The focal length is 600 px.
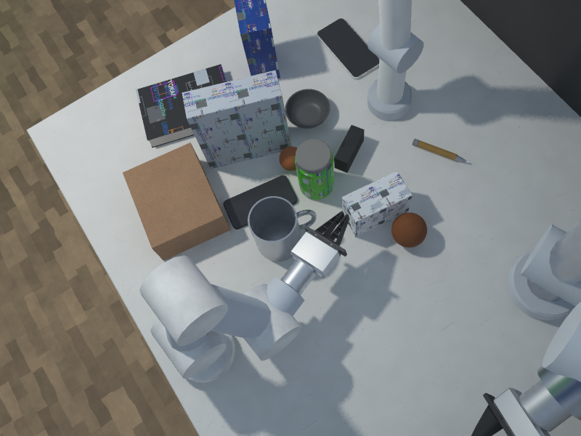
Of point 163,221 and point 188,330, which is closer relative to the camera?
point 188,330

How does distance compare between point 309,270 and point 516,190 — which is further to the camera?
point 516,190

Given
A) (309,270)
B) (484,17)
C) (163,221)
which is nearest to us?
(309,270)

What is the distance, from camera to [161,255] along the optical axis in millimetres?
1175

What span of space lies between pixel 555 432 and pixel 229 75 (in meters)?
0.957

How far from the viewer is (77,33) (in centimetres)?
236.3

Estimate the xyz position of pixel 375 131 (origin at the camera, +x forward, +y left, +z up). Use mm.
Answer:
(1265, -179, 181)

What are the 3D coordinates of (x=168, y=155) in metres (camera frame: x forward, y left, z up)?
(1.198, 0.242, 0.123)

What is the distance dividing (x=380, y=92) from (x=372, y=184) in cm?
21.5

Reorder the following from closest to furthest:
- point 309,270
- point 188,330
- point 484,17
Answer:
point 188,330 < point 309,270 < point 484,17

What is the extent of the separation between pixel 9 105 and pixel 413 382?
1.884 meters

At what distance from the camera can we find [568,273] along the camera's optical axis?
91.6 cm

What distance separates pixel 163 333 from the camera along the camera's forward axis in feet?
3.223

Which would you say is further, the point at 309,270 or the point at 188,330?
the point at 309,270

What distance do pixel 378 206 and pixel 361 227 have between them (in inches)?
2.29

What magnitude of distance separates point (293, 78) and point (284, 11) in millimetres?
186

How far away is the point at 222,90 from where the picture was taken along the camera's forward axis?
1.092 m

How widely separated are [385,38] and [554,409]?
65.4cm

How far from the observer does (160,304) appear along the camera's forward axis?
0.832 metres

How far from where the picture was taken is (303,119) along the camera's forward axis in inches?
50.65

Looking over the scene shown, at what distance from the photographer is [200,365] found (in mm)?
1000

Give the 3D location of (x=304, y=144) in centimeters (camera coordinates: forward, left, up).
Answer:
(111.8, -2.6, 13.5)

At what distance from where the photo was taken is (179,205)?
1157 mm
